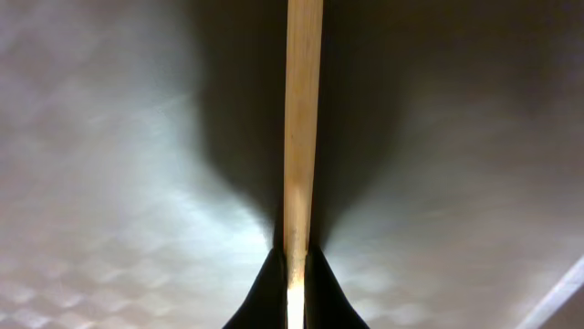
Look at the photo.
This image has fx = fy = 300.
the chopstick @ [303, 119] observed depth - 0.072 m.
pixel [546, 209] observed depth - 0.087 m.
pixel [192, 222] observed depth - 0.093 m.
